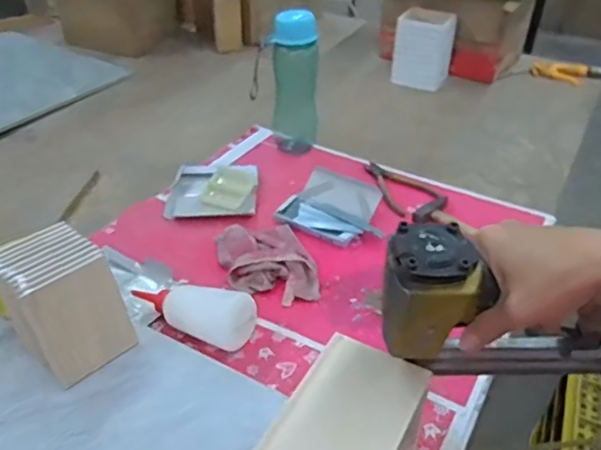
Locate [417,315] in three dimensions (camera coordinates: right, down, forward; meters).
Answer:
(0.081, 0.062, 0.391)

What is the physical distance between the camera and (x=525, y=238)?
15.37 inches

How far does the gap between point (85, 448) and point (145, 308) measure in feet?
0.637

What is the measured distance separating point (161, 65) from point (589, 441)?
115.3cm

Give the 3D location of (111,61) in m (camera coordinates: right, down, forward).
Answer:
(-0.420, -0.365, 1.275)

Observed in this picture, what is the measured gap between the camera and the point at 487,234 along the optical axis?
407mm

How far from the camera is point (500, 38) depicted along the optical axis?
122.7 centimetres

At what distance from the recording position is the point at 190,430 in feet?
1.823

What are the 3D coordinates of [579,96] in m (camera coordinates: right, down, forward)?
(0.639, -0.294, 1.264)

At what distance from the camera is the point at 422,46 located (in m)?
1.234

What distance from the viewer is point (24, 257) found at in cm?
59.4

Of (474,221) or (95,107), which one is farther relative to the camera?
(95,107)

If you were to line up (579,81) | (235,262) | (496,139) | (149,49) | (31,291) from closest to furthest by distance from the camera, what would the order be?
(31,291), (235,262), (496,139), (579,81), (149,49)

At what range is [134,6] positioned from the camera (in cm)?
139.3

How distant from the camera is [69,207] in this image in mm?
881

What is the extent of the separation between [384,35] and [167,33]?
566 millimetres

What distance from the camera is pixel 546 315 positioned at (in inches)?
15.09

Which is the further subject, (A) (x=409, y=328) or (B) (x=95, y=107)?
(B) (x=95, y=107)

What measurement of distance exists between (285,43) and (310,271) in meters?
0.397

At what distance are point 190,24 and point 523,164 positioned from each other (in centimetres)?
95.1

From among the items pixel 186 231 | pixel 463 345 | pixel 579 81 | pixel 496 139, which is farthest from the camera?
pixel 579 81

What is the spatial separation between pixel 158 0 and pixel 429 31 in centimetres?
68.2

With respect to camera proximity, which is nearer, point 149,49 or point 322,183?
point 322,183
